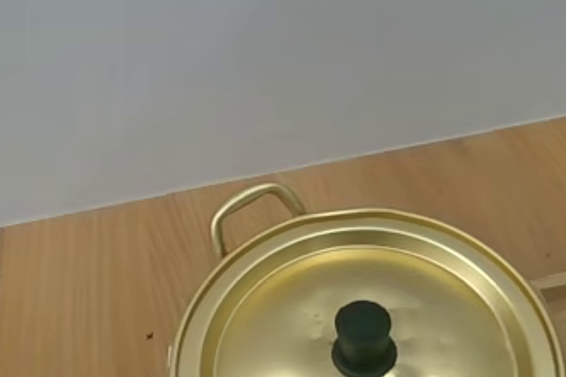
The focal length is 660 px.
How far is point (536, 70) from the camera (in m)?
0.448
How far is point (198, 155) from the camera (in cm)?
45.2
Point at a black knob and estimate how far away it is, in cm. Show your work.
Position in the image: (364, 348)
Edge pixels: (337, 340), (391, 340)
Size in pixels = 391 − 337 = 54 px
True size ≈ 2.2 cm
Distance from the camera = focal length × true size ÷ size in pixels = 660 × 2.2 ÷ 54 = 26.9 cm
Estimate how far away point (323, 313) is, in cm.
30.5
